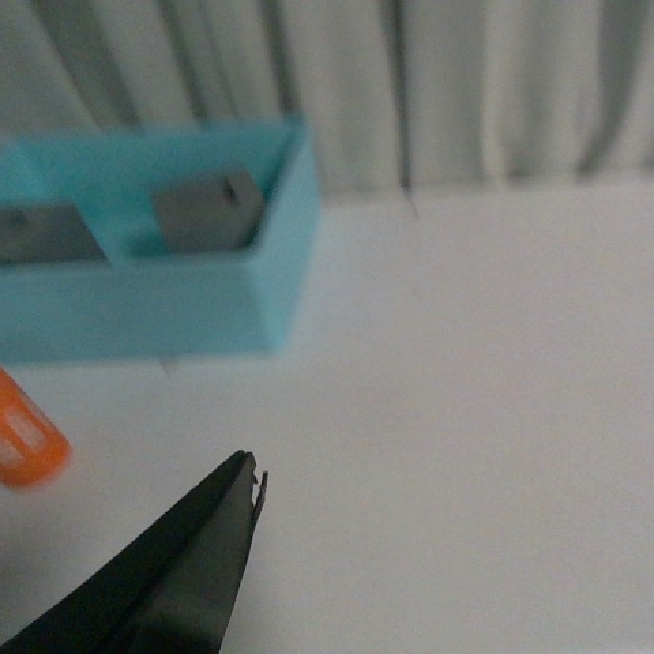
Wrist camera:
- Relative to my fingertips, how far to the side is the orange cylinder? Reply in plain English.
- Approximately 10.2 inches to the left.
